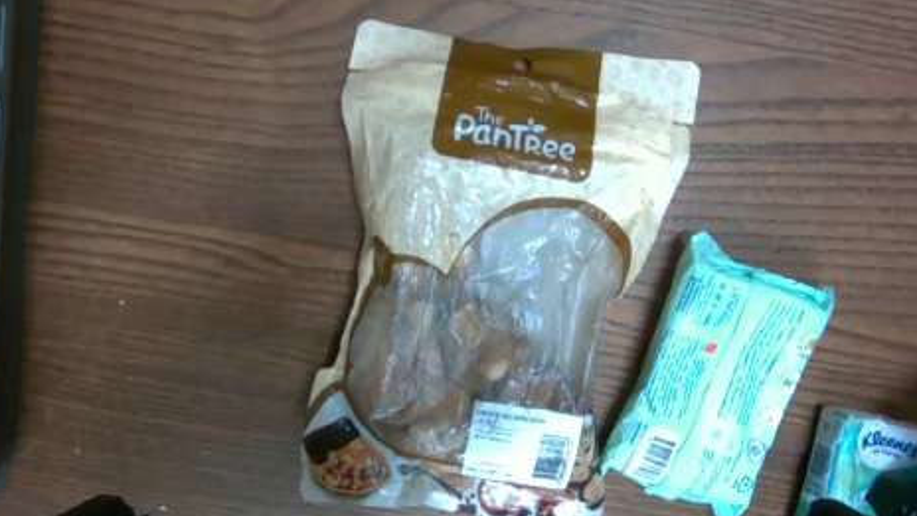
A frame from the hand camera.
Suppose the picture is shown in a mirror. Does the teal packet @ [746, 317] then appear on the left?
A: no
B: yes
B
Once the picture is given a quarter turn to the right, is the beige Pantree snack pouch positioned higher or lower than the teal packet @ [746, 317]?
A: higher
B: lower
A
